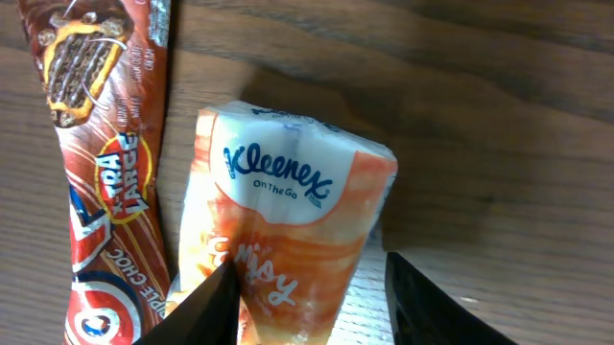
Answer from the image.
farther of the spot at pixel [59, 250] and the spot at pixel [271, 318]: the spot at pixel [59, 250]
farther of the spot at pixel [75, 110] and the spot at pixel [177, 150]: the spot at pixel [177, 150]
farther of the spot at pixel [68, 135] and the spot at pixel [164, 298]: the spot at pixel [164, 298]
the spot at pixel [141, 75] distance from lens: 91 mm
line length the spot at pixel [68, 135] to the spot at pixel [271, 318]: 73 mm
